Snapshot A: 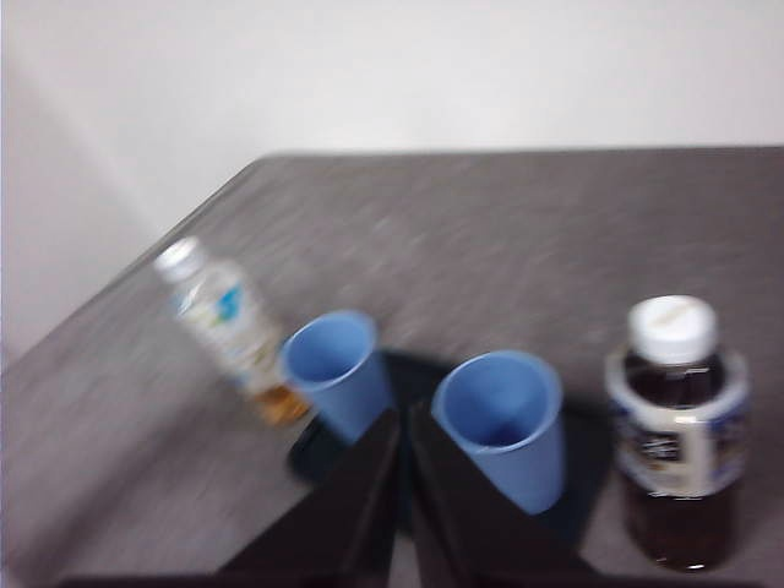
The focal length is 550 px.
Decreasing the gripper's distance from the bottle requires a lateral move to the right.
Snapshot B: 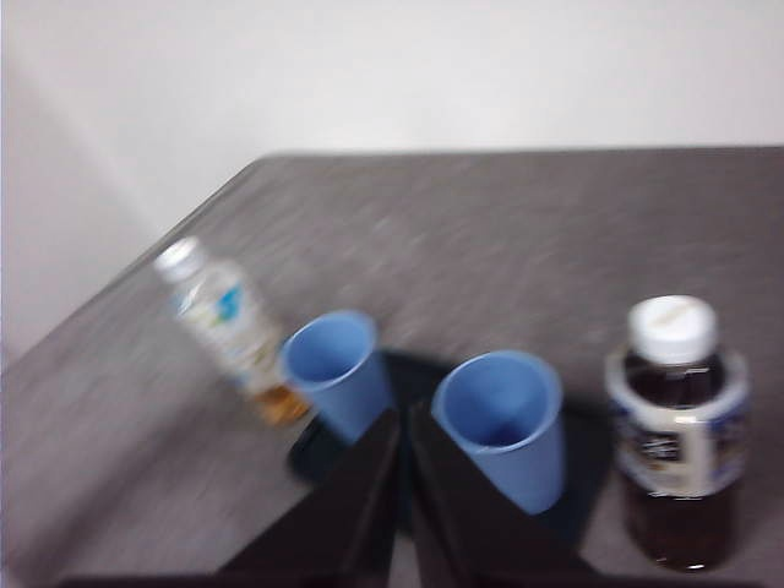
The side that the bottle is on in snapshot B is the right.
